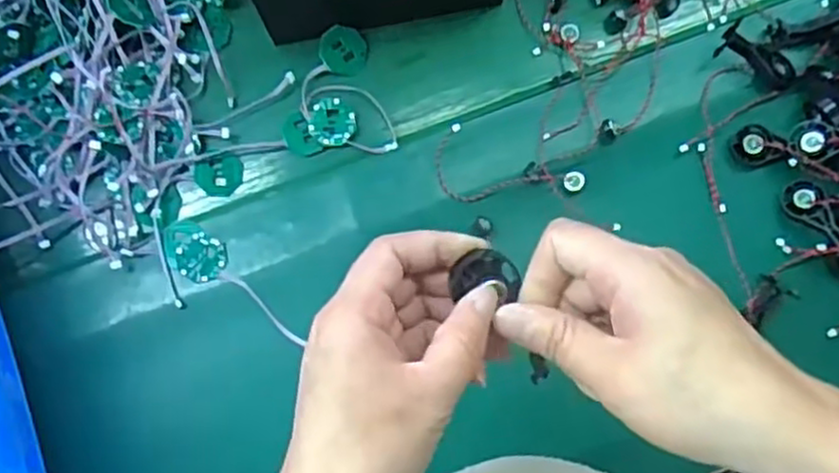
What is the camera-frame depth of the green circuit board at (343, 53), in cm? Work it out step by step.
Opposite edges: (342, 25), (342, 75)
Physical size parallel to the image plane ~ 3.8 cm
Size in the image = 75 - 25 = 50 px
Focal length ~ 740 px
Distance from the camera = focal length * physical size / size in the image = 740 * 3.8 / 50 = 56.2 cm
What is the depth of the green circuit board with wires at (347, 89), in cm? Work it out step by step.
Opposite edges: (325, 85), (390, 151)
Physical size parallel to the image plane ~ 7.0 cm
Size in the image = sqrt((390 - 325)**2 + (151 - 85)**2) = 93 px
Distance from the camera = focal length * physical size / size in the image = 740 * 7.0 / 93 = 55.7 cm
